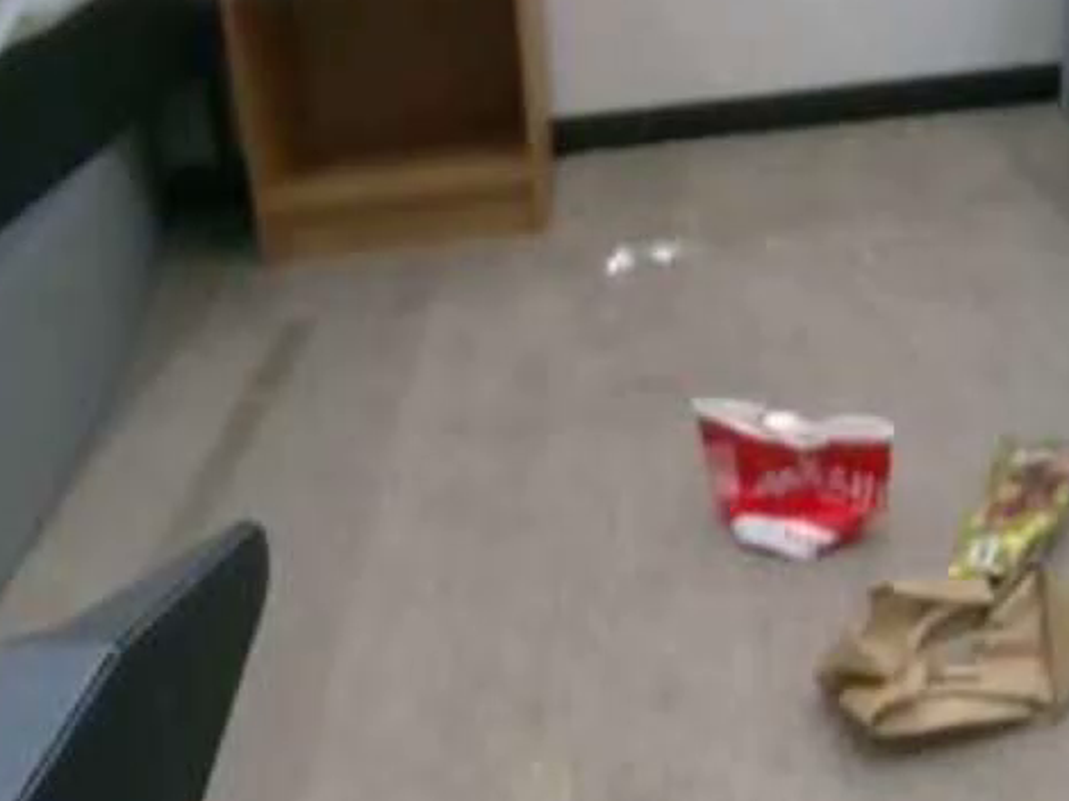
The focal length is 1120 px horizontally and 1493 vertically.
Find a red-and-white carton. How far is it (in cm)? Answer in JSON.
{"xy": [797, 476], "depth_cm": 88.7}
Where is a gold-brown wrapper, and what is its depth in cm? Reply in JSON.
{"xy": [1022, 508], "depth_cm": 87.3}
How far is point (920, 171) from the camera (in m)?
1.600
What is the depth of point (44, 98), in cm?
112.6
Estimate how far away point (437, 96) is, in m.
1.769
